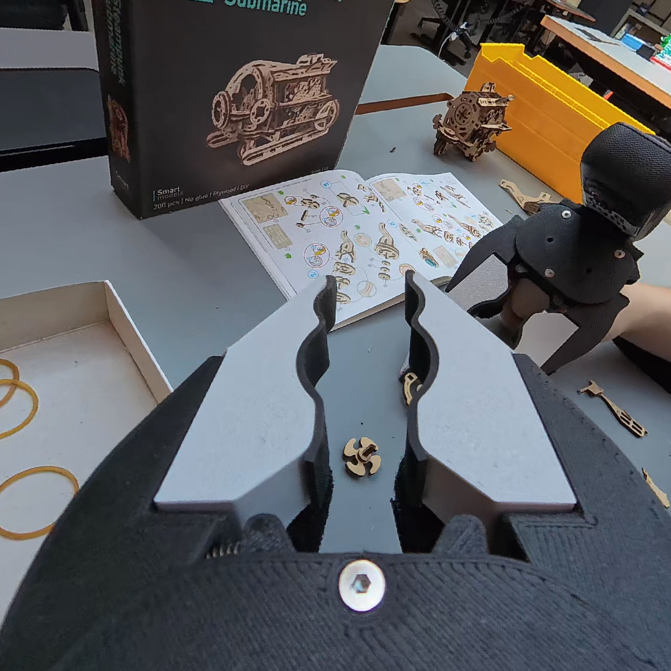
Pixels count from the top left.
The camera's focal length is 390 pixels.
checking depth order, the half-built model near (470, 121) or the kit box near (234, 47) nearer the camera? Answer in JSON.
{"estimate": "kit box"}

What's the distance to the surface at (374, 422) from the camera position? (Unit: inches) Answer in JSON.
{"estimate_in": 9.5}

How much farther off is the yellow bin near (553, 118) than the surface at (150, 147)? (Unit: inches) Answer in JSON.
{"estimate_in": 10.4}

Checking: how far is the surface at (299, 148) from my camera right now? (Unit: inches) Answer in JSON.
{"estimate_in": 12.7}

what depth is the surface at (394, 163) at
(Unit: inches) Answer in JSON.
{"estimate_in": 17.3}

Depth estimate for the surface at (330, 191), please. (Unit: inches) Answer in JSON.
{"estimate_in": 13.2}

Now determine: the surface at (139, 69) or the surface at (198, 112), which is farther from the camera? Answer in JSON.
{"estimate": "surface at (198, 112)"}

